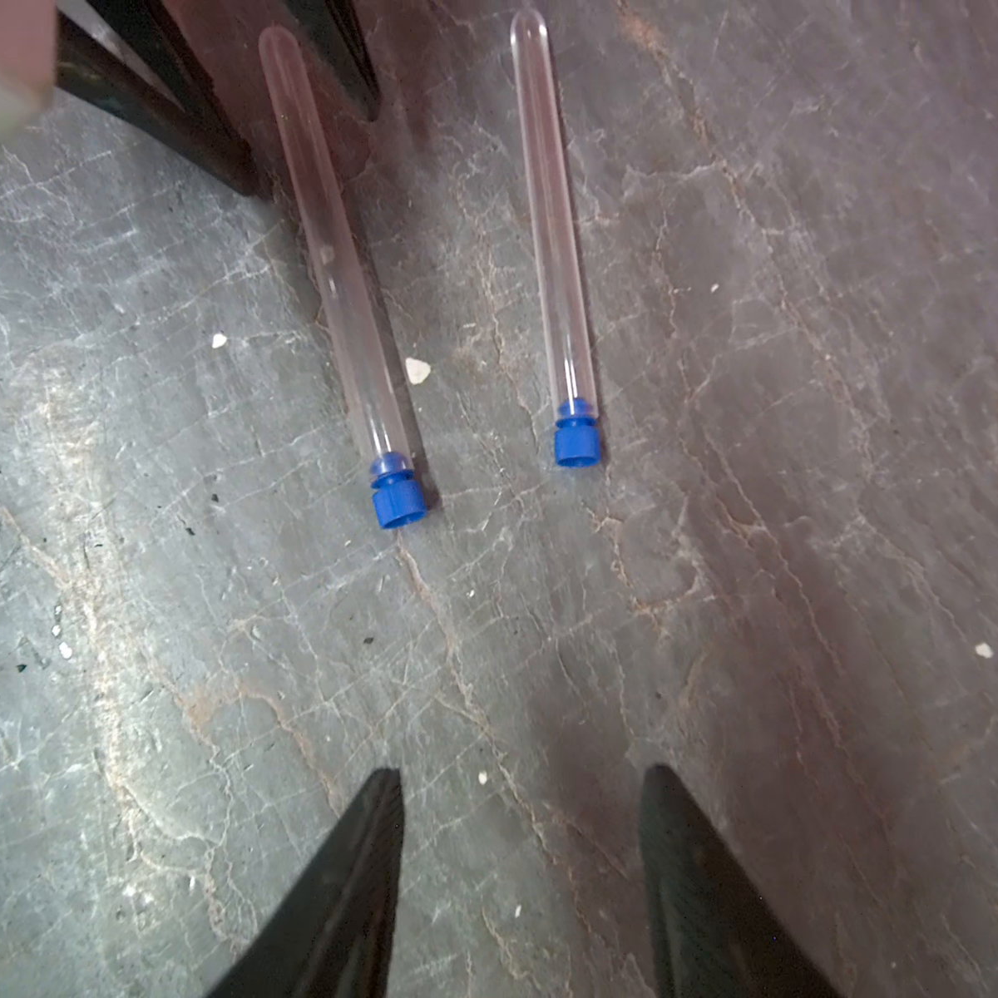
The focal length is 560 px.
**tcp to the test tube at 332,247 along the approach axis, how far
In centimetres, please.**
I'd say 14.5cm.

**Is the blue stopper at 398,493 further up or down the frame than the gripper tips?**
In the frame, the blue stopper at 398,493 appears further up.

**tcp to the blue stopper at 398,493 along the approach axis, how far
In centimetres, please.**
I'd say 9.4cm.

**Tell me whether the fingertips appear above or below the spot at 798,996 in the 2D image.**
In the 2D image, the fingertips are above the spot at 798,996.

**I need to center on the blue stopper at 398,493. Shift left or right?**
Left!

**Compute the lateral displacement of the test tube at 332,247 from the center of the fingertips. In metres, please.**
Maybe 0.065m left.

